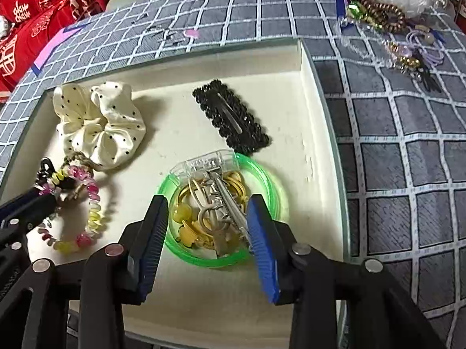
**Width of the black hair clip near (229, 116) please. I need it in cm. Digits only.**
2.8

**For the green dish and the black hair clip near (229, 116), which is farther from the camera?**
black hair clip

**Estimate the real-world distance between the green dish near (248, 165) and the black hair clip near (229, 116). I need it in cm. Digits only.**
4.6

